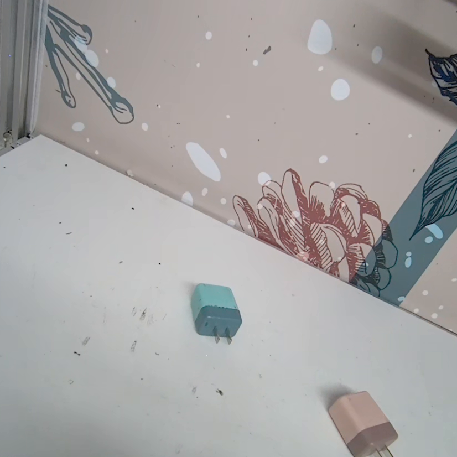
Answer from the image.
the teal plug width: 48mm
the teal plug depth estimate: 358mm
